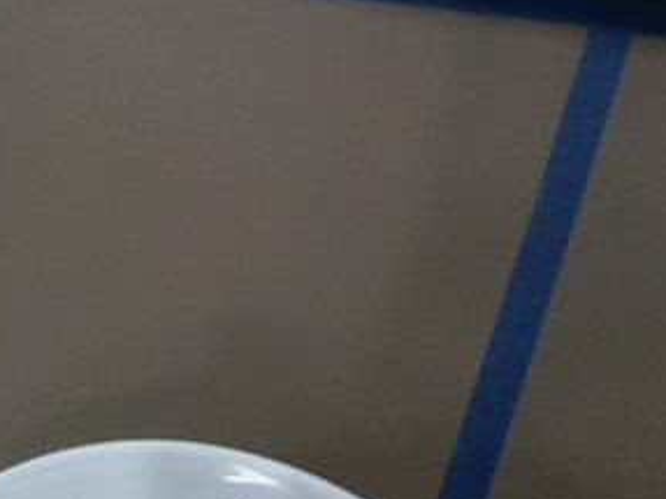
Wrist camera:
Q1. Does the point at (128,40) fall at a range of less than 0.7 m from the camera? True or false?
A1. true

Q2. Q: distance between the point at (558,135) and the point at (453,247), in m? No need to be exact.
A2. roughly 0.04 m

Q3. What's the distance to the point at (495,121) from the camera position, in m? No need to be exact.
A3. roughly 0.27 m

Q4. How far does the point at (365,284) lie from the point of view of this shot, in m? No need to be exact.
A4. roughly 0.28 m

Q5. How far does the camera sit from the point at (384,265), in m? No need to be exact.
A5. roughly 0.28 m

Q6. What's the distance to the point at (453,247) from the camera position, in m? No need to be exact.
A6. roughly 0.27 m

